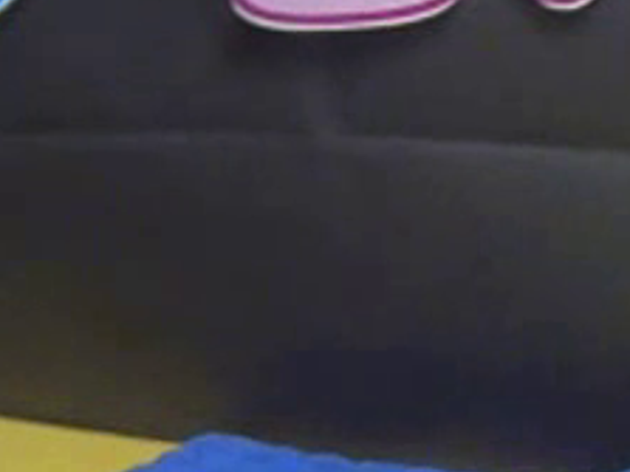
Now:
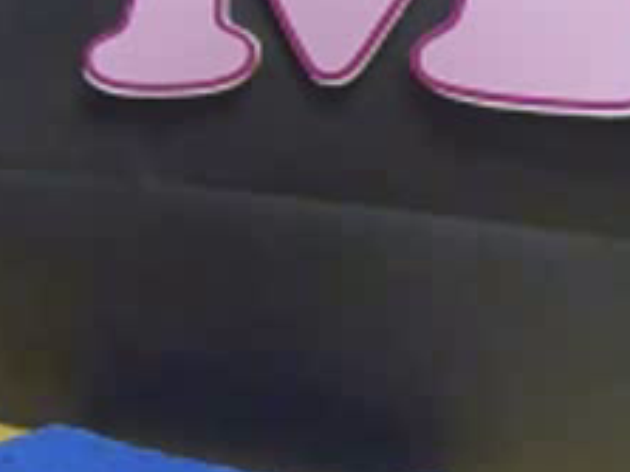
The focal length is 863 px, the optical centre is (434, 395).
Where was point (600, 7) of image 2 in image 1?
out of view
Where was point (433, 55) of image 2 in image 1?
out of view
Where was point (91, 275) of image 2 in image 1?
[257, 249]
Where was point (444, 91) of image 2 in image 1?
out of view
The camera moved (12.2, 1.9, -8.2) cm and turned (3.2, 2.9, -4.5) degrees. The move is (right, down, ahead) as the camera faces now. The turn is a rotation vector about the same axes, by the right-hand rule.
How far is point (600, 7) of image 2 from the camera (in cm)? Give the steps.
In image 1: out of view, so can't triangulate
Depth by eye ≈ 42.5 cm
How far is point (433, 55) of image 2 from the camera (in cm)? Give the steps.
In image 1: out of view, so can't triangulate
Depth by eye ≈ 45.6 cm
